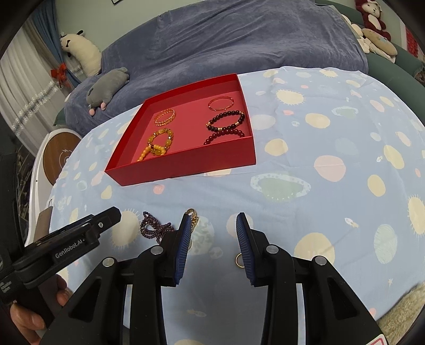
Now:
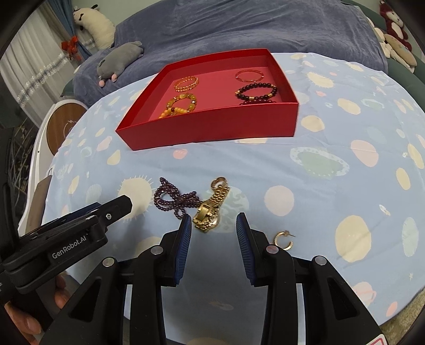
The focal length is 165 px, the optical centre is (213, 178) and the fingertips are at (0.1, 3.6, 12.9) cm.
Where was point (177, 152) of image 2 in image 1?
[157, 188]
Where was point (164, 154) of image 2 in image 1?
[146, 190]
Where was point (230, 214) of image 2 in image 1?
[199, 239]
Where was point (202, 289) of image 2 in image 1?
[180, 300]
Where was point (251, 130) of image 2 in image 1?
[218, 163]
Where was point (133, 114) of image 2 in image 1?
[119, 153]
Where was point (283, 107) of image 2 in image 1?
[242, 141]
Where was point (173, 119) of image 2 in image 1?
[151, 161]
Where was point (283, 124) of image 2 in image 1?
[245, 154]
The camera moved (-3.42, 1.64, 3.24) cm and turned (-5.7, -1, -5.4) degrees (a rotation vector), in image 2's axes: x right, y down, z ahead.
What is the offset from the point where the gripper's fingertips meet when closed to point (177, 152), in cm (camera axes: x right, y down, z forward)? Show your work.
Same point in image 1: (157, 188)
Lens distortion: too large to triangulate
Estimated depth ≈ 20.8 cm
Right of the camera = (x − centre x) × depth / focal length = (177 − 213) × 20.8 / 165 = -4.5 cm
Down from the camera = (y − centre y) × depth / focal length = (152 − 178) × 20.8 / 165 = -3.3 cm
From the fingertips = (right, down, depth) − fingertips = (-4.5, -3.3, 20.8) − (0.1, 3.6, 12.9) = (-4.6, -6.9, 7.9) cm
Between the fingers? no
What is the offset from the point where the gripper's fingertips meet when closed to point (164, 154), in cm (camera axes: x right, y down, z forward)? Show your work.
Same point in image 1: (146, 190)
Lens distortion: too large to triangulate
Estimated depth ≈ 21.4 cm
Right of the camera ≈ -6.6 cm
Down from the camera ≈ -3.3 cm
From the fingertips = (right, down, depth) − fingertips = (-6.6, -3.3, 21.4) − (0.1, 3.6, 12.9) = (-6.7, -6.9, 8.5) cm
Between the fingers? no
